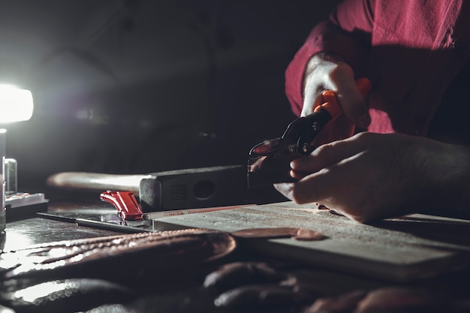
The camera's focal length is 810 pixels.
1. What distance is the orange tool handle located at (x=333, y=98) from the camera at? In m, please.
around 1.04 m
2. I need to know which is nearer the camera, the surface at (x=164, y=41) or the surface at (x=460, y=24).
the surface at (x=460, y=24)
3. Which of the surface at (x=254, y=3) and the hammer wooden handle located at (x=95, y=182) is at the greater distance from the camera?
the surface at (x=254, y=3)
